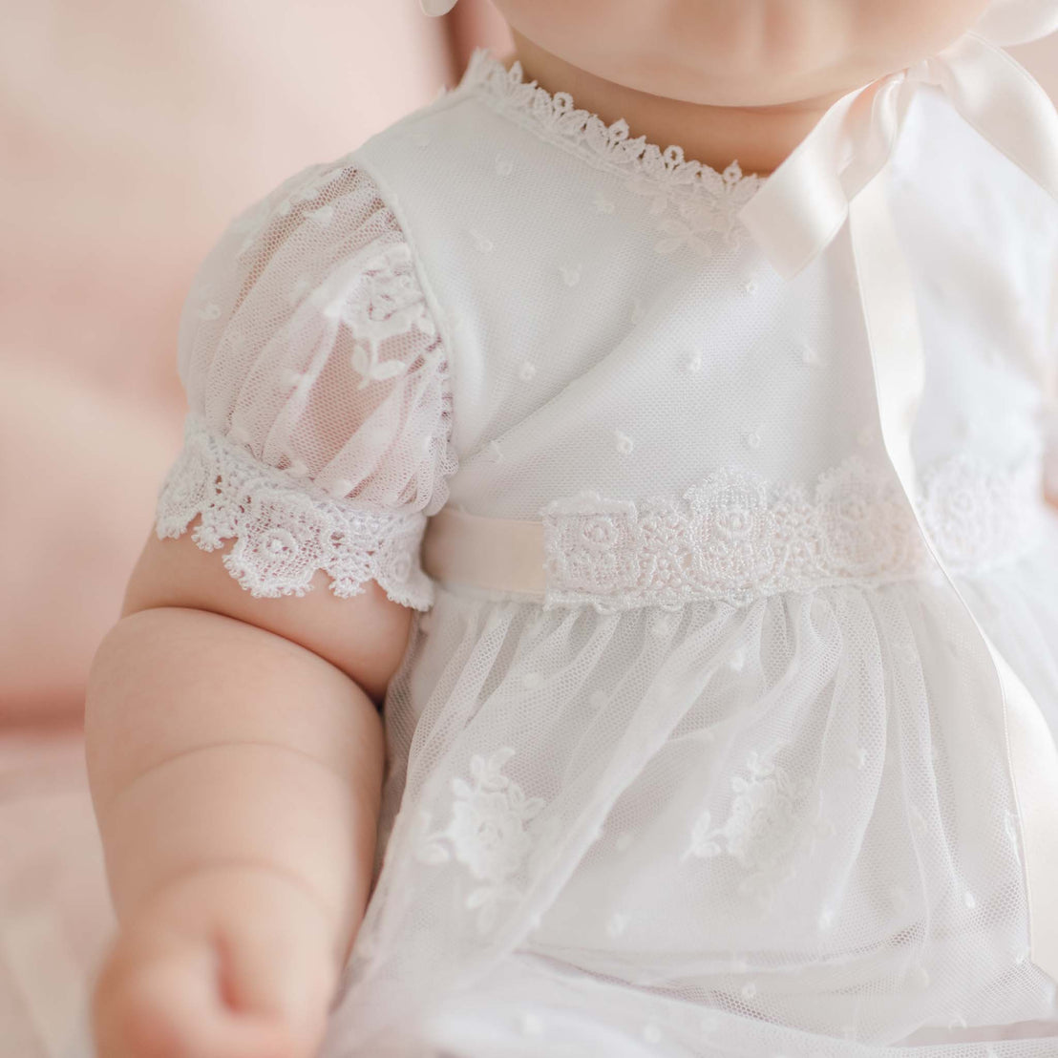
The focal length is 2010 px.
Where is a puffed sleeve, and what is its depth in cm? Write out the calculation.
Position in the image: (311, 397)
Edges: (307, 587), (311, 168)
Apparent size = sqrt((311 - 307)^2 + (587 - 168)^2) = 419 px
Actual size: about 10.4 cm
Depth = focal length * actual size / apparent size = 2010 * 10.4 / 419 = 49.9 cm
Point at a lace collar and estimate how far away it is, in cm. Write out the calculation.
Position in the image: (614, 145)
Edges: (466, 71), (738, 208)
Apparent size = sqrt((738 - 466)^2 + (208 - 71)^2) = 305 px
Actual size: about 7.8 cm
Depth = focal length * actual size / apparent size = 2010 * 7.8 / 305 = 51.4 cm
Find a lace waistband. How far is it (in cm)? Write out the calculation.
Position in the image: (744, 539)
Edges: (427, 564), (1040, 509)
Apparent size = sqrt((1040 - 427)^2 + (564 - 509)^2) = 615 px
Actual size: about 15.8 cm
Depth = focal length * actual size / apparent size = 2010 * 15.8 / 615 = 51.6 cm
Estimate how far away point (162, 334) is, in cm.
63.1
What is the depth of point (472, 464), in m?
0.52
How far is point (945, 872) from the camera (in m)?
0.48
